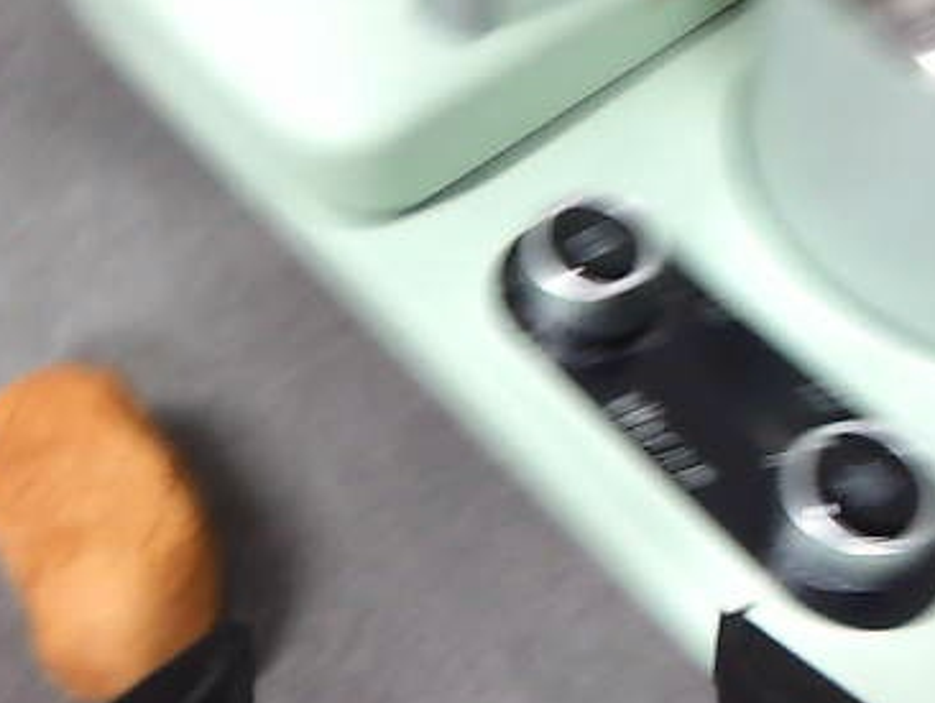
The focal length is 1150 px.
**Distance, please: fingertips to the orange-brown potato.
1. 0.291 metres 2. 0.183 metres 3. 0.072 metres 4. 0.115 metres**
2

